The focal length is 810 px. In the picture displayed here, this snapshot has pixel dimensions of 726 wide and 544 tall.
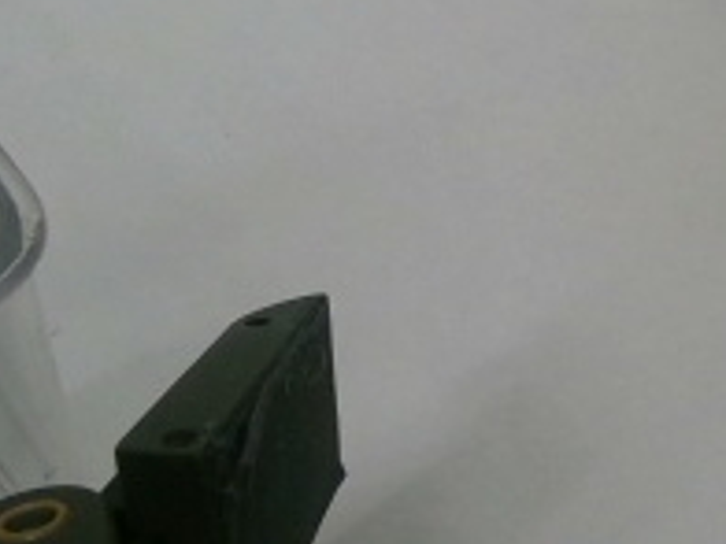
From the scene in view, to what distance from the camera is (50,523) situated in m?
0.07

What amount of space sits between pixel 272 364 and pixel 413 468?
0.235 feet

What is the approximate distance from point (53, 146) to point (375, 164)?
0.217 ft

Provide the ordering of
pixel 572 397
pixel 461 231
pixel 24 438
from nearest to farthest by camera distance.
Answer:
pixel 24 438, pixel 572 397, pixel 461 231

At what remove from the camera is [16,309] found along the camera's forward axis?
15.5 cm

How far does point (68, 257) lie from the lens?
16.5cm

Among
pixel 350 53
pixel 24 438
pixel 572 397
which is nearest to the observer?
pixel 24 438

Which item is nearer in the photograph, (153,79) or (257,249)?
(257,249)

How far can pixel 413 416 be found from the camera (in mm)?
153

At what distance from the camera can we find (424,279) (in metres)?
0.17

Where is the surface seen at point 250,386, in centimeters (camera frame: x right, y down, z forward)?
(-1.0, 1.1, 7.8)

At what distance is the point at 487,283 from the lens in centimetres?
17.5

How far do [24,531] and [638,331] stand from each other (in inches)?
5.34

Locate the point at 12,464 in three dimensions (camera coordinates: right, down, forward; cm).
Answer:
(-5.4, 3.1, 13.5)

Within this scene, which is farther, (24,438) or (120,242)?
(120,242)

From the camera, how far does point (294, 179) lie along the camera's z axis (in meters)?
0.18

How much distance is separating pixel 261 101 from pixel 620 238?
0.296ft

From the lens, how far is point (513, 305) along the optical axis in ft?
0.56

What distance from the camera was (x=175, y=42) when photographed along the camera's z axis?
0.20 meters

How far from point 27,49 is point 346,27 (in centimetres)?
7.3

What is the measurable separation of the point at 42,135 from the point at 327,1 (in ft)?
0.27

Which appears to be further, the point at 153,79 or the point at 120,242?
the point at 153,79

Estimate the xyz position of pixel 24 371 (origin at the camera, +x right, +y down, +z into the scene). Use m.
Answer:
(-0.056, 0.017, 0.148)
